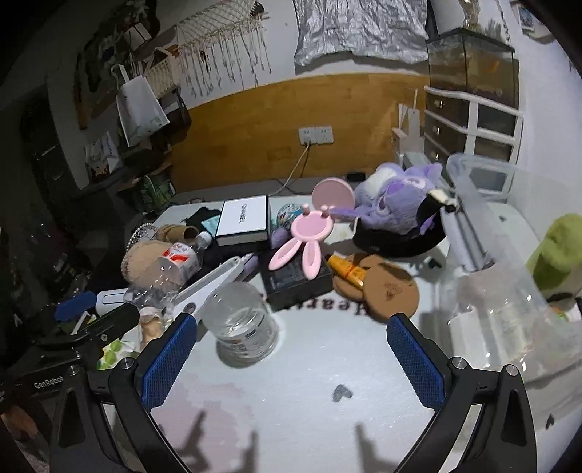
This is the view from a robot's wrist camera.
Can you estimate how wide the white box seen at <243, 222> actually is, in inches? 3.7 in
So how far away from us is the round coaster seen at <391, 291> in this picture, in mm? 305 mm
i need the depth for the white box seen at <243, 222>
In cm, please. 38.5 cm
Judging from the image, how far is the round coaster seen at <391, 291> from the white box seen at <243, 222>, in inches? 10.6 in
